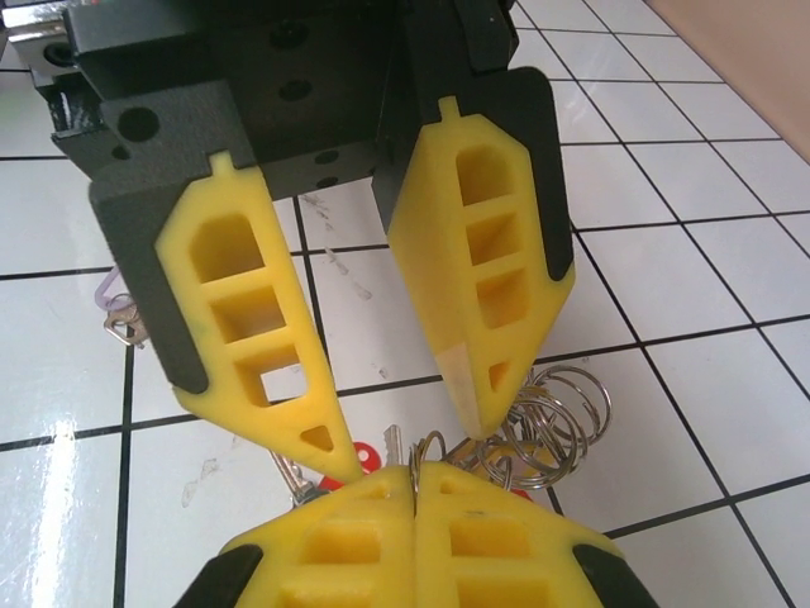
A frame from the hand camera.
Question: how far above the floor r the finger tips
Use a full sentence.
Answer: To bring its tips level with the floor, the hand must descend 15.3cm.

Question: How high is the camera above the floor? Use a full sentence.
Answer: The camera is 24.7cm above the floor.

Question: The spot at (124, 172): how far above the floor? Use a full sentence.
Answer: The spot at (124, 172) is 18.8cm above the floor.

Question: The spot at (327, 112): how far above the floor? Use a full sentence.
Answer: The spot at (327, 112) is 18.0cm above the floor.

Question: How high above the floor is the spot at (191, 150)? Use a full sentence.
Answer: Measured up from the floor, the spot at (191, 150) is at 19.0cm.

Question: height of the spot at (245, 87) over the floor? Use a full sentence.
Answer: Measured up from the floor, the spot at (245, 87) is at 18.9cm.

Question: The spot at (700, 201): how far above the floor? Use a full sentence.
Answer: The spot at (700, 201) is 0.0cm above the floor.

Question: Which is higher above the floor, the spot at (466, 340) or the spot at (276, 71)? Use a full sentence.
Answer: Of the spot at (466, 340) and the spot at (276, 71), the spot at (276, 71) is higher.

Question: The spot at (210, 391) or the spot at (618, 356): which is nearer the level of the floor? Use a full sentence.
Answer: Of the spot at (210, 391) and the spot at (618, 356), the spot at (618, 356) is lower.

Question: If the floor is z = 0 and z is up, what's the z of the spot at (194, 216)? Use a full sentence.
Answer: Relative to the floor, the height of the spot at (194, 216) is 18.4cm.

